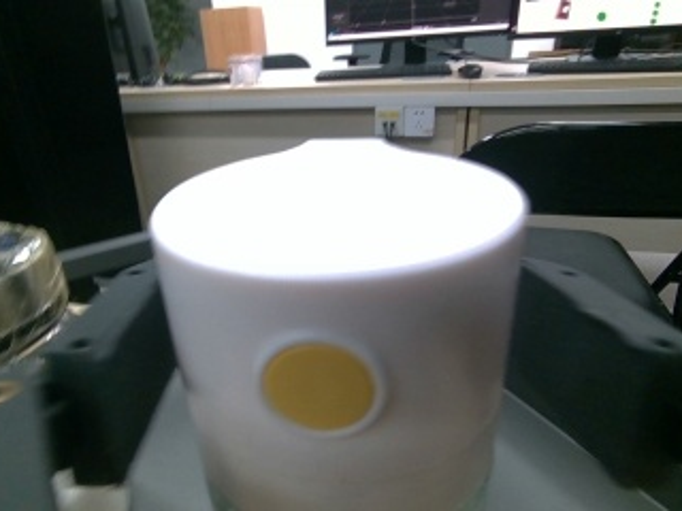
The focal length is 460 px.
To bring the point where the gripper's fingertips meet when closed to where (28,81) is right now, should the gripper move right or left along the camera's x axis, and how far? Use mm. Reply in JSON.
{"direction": "left", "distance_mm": 843}

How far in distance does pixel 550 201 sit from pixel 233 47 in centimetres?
330.1

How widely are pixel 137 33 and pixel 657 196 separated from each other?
5.909 feet

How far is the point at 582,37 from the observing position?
146.7 cm

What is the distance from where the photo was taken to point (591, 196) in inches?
31.92

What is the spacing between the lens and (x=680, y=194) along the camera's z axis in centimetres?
78.8

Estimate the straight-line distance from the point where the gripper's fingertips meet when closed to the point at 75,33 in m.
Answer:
1.432

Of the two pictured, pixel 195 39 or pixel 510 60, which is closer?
pixel 510 60

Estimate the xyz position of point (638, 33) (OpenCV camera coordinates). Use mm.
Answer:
(863, -651, 1417)

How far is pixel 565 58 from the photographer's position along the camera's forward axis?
60.55 inches

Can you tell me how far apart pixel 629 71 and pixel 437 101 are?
511 mm

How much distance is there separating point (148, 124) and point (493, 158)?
132.2 cm

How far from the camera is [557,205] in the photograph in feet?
2.742

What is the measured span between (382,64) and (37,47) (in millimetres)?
1102

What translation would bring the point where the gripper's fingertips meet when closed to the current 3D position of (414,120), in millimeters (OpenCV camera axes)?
(223, -422, 1332)

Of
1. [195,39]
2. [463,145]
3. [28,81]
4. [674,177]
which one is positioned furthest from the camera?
[195,39]

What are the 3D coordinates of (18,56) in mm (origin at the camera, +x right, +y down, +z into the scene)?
(-853, -528, 1152)

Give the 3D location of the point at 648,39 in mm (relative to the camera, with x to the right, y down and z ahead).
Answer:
(938, -663, 1489)

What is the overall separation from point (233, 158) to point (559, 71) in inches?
42.03

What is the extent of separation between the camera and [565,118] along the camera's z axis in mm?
1348

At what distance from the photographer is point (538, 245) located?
1.135m

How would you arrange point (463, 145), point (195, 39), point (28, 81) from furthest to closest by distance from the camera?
point (195, 39)
point (463, 145)
point (28, 81)

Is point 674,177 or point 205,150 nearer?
point 674,177

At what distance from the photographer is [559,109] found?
1.344m

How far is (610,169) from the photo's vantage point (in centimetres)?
77.3
